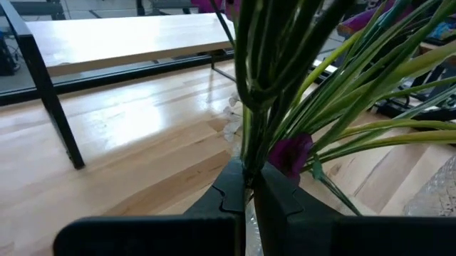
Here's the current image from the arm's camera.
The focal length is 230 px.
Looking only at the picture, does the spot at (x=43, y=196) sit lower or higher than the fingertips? Lower
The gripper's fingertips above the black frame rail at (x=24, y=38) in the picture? No
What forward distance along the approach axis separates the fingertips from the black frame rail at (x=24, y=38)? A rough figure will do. 5 inches
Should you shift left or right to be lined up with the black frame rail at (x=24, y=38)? Left
